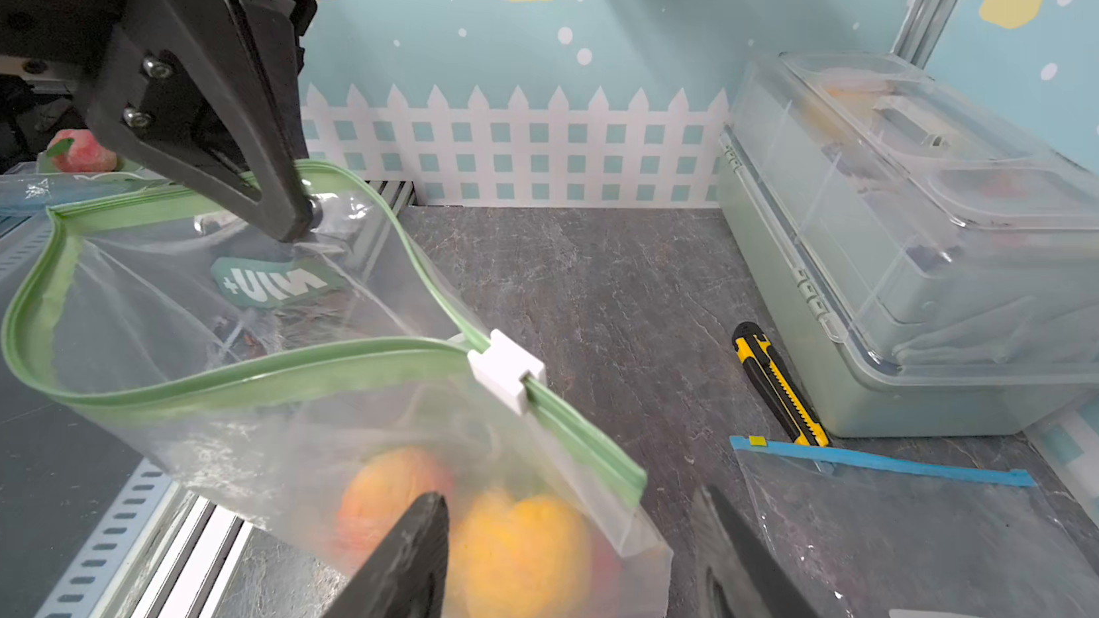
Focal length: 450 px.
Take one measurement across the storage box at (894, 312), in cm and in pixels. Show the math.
Real size: about 31.0 cm
Edge pixels: (826, 425), (1009, 124)
Size in the image = sqrt((1009 - 826)^2 + (425 - 124)^2) = 352 px
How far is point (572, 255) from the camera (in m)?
0.621
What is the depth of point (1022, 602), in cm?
33.8
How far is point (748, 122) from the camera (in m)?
0.582
